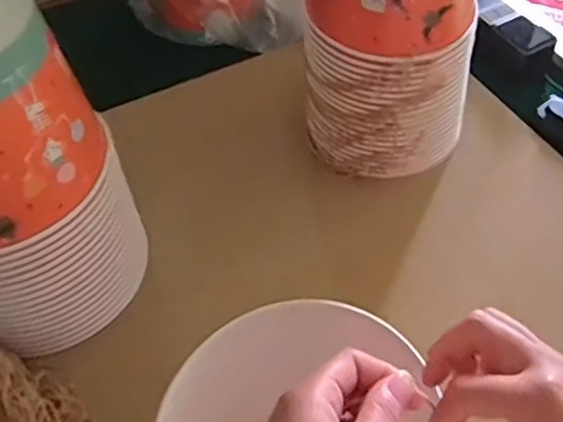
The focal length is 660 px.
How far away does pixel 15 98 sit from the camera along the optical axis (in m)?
0.41

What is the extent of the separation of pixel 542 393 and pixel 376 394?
0.259 ft

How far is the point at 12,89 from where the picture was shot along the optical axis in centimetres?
40.8

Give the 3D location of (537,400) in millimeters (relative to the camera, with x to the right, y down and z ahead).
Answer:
(123, 89, 322)

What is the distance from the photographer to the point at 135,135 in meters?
0.83

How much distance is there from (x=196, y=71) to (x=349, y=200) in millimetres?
306

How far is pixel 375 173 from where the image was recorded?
654 millimetres

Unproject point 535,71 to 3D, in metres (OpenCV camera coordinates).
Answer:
(0.292, -0.159, 0.718)

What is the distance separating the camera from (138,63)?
2.901 ft

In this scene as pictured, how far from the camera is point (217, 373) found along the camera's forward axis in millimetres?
433

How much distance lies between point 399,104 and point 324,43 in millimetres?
88

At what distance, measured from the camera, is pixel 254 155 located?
92.0 cm

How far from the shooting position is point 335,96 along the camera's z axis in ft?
1.99

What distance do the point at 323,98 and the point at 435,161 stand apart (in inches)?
5.07

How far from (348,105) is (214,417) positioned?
29.9 centimetres

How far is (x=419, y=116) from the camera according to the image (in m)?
0.59

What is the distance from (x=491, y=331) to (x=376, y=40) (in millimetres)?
267

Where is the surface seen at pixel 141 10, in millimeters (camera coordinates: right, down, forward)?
(-184, -267, 858)
